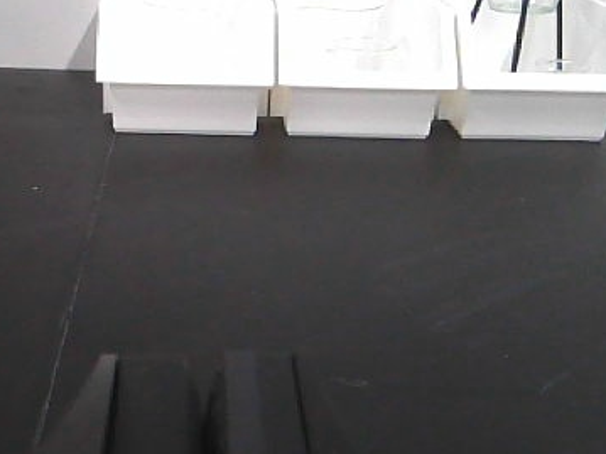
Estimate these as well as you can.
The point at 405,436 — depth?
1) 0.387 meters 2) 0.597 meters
1
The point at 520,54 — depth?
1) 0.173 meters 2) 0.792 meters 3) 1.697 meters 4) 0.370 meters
2
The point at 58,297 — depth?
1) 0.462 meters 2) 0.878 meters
1
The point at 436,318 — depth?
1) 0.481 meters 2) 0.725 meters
1
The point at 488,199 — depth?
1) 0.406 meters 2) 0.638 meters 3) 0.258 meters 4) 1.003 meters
2
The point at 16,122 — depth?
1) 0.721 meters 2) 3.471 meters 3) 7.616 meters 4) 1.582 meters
1
